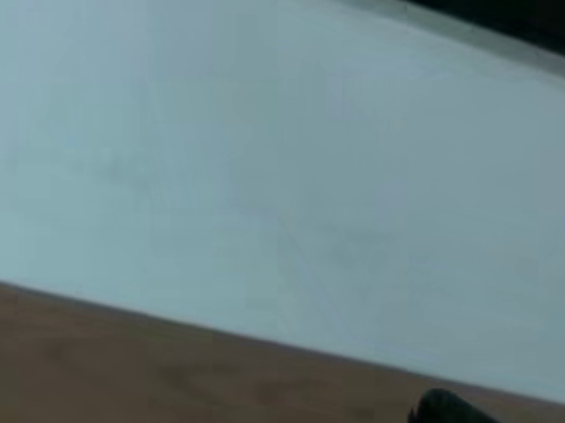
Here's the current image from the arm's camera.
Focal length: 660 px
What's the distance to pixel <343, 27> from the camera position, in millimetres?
620 mm
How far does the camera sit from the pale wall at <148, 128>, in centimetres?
59.8 cm
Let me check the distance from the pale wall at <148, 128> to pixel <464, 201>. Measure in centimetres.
34.7 cm
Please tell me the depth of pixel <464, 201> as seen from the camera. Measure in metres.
0.740 m
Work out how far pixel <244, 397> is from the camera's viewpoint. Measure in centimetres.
60.5 cm
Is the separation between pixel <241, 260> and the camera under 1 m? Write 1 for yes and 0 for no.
1
